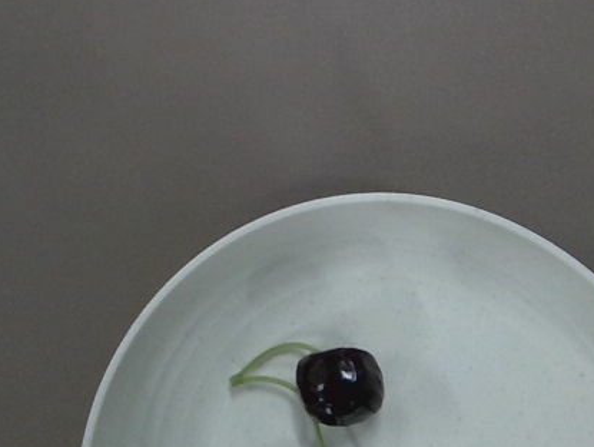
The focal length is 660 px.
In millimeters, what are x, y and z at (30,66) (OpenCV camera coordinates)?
(-107, -63, 263)

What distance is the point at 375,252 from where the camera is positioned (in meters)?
0.241

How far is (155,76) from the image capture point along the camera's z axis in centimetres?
25.9

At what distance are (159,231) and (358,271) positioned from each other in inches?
3.06

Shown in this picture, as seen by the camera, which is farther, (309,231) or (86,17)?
(86,17)

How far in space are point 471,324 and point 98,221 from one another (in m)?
0.146

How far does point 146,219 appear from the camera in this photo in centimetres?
25.6

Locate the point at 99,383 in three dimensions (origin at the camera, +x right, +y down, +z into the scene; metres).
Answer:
(-0.075, 0.060, 0.254)

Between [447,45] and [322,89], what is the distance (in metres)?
0.051

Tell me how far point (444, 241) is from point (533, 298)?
37mm

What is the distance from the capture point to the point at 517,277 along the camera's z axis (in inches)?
9.23

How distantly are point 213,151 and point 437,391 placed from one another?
4.81 inches

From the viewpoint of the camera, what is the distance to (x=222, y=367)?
0.248 meters

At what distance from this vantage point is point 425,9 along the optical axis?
25.4 cm

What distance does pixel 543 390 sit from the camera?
0.241m

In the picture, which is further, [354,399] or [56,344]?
[56,344]

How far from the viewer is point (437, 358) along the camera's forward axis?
0.244 m

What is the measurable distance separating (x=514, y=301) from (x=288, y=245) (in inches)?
3.29

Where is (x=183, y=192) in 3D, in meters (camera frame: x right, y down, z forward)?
(-0.044, -0.012, 0.256)

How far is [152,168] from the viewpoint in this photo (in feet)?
0.844
